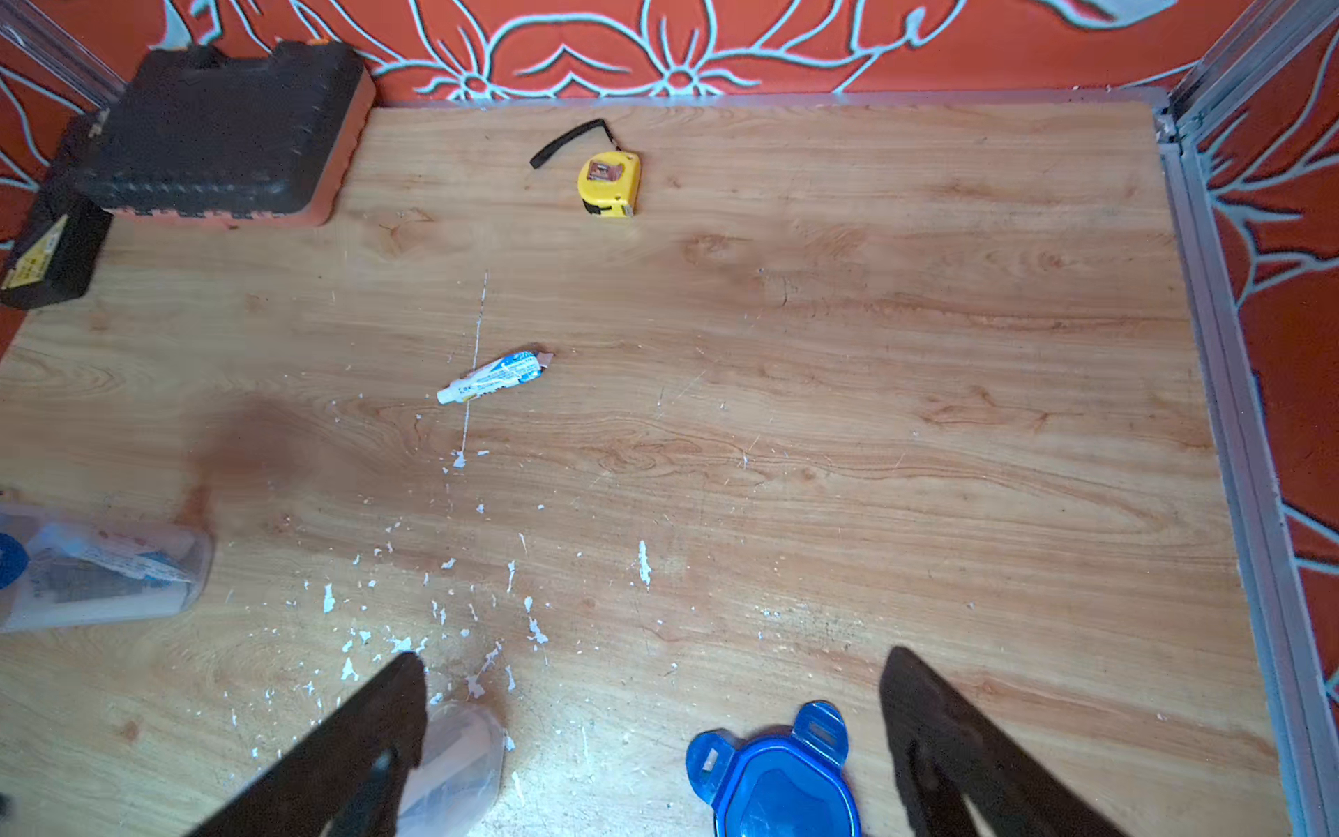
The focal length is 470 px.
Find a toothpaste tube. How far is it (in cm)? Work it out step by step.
Pixel: (492, 377)
Opposite edges: (437, 395), (552, 356)
Size in the image = √((552 - 437)² + (395 - 356)²) = 121 px
Actual size ≈ 10.0 cm
Distance from the camera = focal length × actual size / size in the image = 470 × 10.0 / 121 = 38.8 cm
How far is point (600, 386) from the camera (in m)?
0.391
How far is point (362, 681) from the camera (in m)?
0.347
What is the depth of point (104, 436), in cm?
45.0
